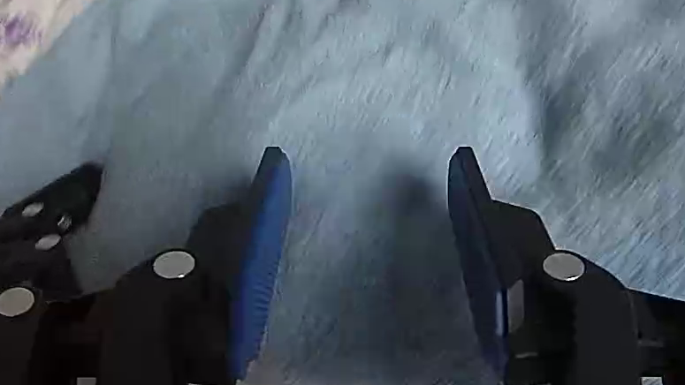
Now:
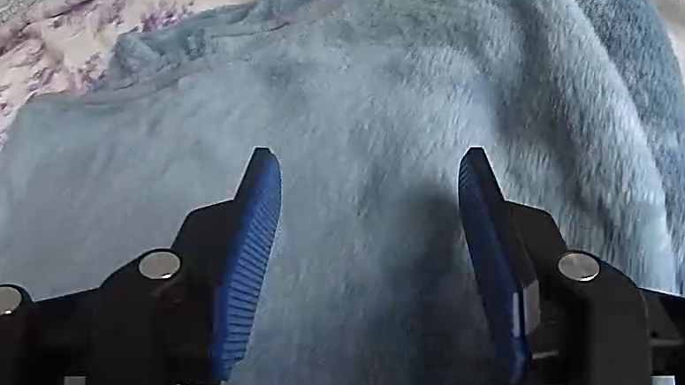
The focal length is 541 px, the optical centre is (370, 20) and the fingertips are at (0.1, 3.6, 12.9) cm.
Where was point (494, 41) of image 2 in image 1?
out of view
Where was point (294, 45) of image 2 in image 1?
out of view
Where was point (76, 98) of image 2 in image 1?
out of view
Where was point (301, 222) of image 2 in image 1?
[568, 136]
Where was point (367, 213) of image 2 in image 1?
[641, 136]
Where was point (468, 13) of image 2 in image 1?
out of view
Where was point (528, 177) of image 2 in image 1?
out of view
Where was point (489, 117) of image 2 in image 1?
out of view
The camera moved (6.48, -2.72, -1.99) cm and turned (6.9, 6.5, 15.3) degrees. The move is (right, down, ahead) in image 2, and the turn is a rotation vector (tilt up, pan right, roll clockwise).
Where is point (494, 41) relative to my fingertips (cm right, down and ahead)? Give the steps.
Same point in image 1: out of view, so can't triangulate
Estimated depth ≈ 16.7 cm
Right of the camera = (x − centre x) × depth / focal length = (494 − 370) × 16.7 / 541 = 3.8 cm
Down from the camera = (y − centre y) × depth / focal length = (41 − 20) × 16.7 / 541 = 0.6 cm
Offset = (right, down, depth) − fingertips = (3.8, 0.6, 16.7) − (0.1, 3.6, 12.9) = (3.7, -3.0, 3.8) cm
Between the fingers? no
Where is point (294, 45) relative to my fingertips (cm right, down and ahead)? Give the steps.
Same point in image 1: out of view, so can't triangulate
Estimated depth ≈ 23.2 cm
Right of the camera = (x − centre x) × depth / focal length = (294 − 370) × 23.2 / 541 = -3.3 cm
Down from the camera = (y − centre y) × depth / focal length = (45 − 20) × 23.2 / 541 = 1.1 cm
Offset = (right, down, depth) − fingertips = (-3.3, 1.1, 23.2) − (0.1, 3.6, 12.9) = (-3.4, -2.5, 10.3) cm
Between the fingers? no
